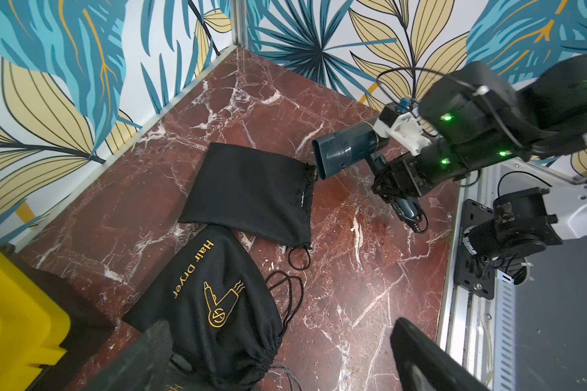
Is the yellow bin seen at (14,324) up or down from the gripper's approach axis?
In the gripper's frame, the vertical direction toward the yellow bin seen at (14,324) is down.

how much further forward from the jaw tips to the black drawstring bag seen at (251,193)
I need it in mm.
For the fingertips to be even with the black drawstring bag seen at (251,193), the arm must advance 350 mm.

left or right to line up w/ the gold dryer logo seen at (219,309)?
In the photo, the gold dryer logo seen at (219,309) is found to the left of the gripper.

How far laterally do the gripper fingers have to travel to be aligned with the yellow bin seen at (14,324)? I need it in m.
The side offset from the fingertips to the yellow bin seen at (14,324) works out to 0.250 m left.

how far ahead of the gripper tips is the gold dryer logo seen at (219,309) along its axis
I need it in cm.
Looking down the gripper's axis, the fingertips are behind the gold dryer logo seen at (219,309) by 16.7 cm.

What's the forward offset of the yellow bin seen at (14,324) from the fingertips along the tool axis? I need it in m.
To be level with the yellow bin seen at (14,324), the gripper must still advance 0.077 m.

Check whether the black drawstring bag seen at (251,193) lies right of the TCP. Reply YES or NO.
NO.

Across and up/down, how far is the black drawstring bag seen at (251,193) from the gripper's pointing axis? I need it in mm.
Aligning the claw with the black drawstring bag seen at (251,193) in the gripper's frame takes 59 mm left and 106 mm down.

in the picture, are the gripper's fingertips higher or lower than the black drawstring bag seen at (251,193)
The gripper's fingertips are lower in the picture.

